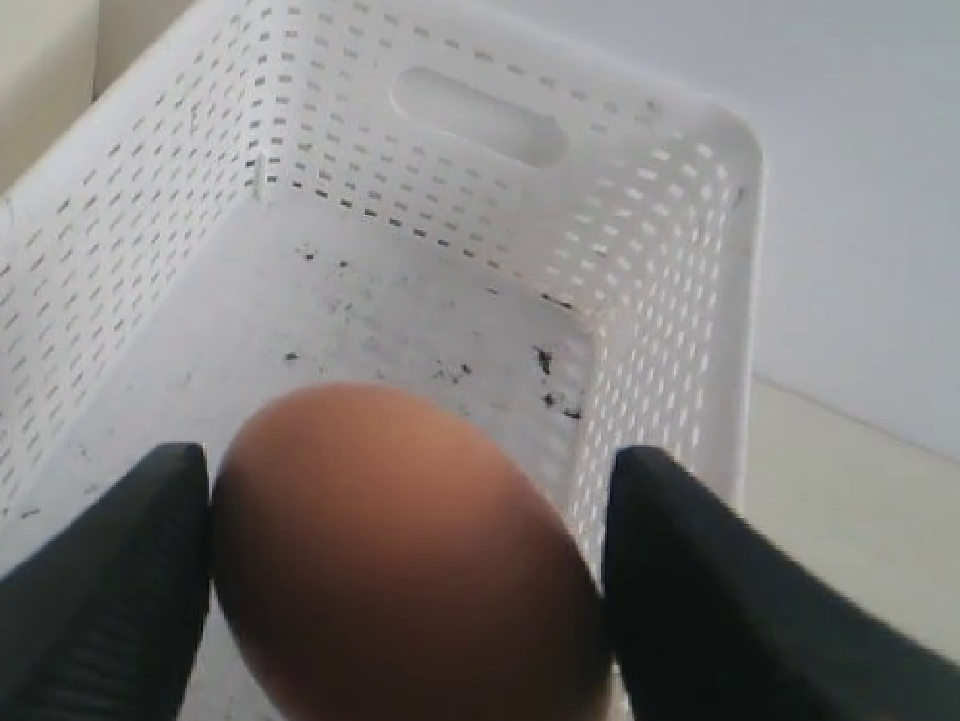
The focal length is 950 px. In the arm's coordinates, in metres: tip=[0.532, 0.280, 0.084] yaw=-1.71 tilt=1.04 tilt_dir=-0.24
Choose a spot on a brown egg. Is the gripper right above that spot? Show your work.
Brown egg: at (404, 567)
Spot straight below the gripper: (415, 516)
Gap right in the image ≈ -0.003 m
Gap up in the image ≈ -0.012 m
Image right, in the arm's axes = (cos(yaw), sin(yaw)) = (cos(-1.71), sin(-1.71)) = (-0.139, -0.990)
Image up, in the arm's axes = (-sin(yaw), cos(yaw)) = (0.990, -0.139)
Move = gap right × image right + gap up × image up = -0.003 × (-0.139, -0.990) + (-0.012) × (0.990, -0.139) = (-0.011, 0.005) m
New position = tip + move = (0.532, 0.280) + (-0.011, 0.005) = (0.521, 0.285) m
Length of the move = √((-0.011)² + 0.005²) = 0.012 m
Lined up (within 0.02 m)? 0.012 < 0.02, so yes
